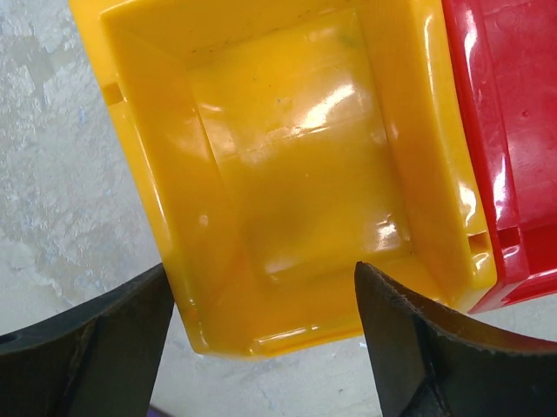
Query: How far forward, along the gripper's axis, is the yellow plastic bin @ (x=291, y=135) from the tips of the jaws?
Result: Around 8.1 cm
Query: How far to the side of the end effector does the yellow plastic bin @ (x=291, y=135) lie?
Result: 1.3 cm to the right
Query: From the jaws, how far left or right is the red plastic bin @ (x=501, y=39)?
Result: 12.2 cm to the right
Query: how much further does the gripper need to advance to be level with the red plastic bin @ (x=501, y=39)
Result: Around 10.2 cm
